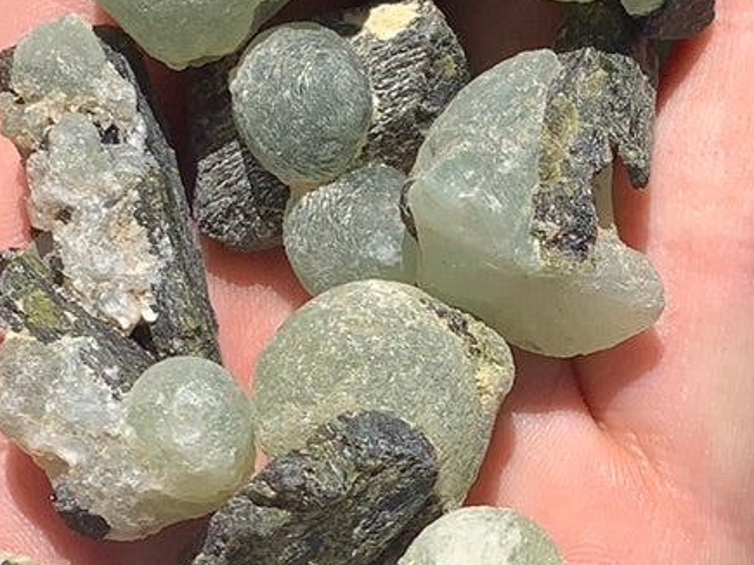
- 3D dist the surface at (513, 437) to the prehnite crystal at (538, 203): 0.025 m
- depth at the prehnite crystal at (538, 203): 0.240 m
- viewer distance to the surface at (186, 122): 0.262 m
